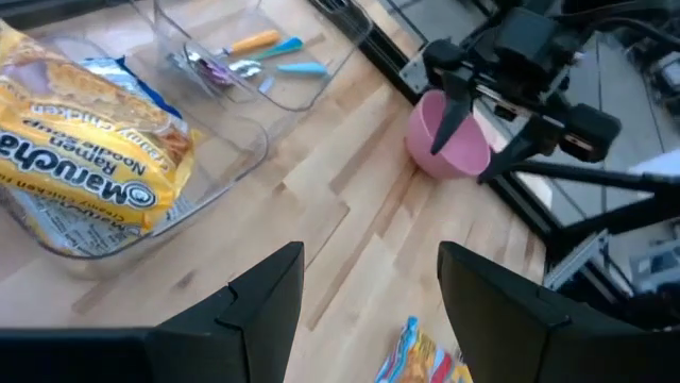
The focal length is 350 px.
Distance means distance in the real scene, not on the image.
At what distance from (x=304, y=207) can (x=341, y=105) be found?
19.3 centimetres

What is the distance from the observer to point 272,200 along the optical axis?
1.284 ft

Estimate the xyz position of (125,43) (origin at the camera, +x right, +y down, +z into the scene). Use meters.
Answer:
(-0.239, -0.166, 0.374)

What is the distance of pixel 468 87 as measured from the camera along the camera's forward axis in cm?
33.2

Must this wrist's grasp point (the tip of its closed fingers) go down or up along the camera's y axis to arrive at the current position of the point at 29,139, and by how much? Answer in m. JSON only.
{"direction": "up", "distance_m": 0.051}

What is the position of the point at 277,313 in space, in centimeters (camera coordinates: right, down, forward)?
(-1.5, 2.7, 7.7)

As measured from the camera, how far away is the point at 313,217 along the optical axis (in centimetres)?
41.1

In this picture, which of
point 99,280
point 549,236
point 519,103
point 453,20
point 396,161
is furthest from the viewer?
point 453,20

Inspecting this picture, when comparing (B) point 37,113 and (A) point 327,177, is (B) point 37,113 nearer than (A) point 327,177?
Yes

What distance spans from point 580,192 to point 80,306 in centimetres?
356.2

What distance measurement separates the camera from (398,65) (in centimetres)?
63.4

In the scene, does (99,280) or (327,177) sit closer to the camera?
(99,280)

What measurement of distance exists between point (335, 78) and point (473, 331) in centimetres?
50.9

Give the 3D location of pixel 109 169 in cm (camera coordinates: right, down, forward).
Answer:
(-15.3, -1.6, 22.4)

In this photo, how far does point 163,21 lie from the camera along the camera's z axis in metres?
0.414

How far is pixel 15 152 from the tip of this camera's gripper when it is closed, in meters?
0.218

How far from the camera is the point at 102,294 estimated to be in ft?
0.893

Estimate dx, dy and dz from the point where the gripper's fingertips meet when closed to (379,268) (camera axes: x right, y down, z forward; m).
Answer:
(0.036, 0.073, 0.322)

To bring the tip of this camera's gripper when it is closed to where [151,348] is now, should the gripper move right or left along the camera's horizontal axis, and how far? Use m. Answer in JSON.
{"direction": "left", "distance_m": 0.030}

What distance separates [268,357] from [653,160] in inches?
184.68

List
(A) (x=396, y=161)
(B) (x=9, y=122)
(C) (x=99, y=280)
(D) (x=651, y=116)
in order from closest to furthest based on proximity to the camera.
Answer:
(B) (x=9, y=122) → (C) (x=99, y=280) → (A) (x=396, y=161) → (D) (x=651, y=116)

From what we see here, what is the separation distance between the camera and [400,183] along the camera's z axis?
1.708 feet

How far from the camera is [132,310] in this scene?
0.278 m

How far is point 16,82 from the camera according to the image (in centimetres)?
21.4

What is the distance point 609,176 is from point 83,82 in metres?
0.683

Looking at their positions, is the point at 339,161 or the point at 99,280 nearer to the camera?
the point at 99,280

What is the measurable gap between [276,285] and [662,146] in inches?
220.06
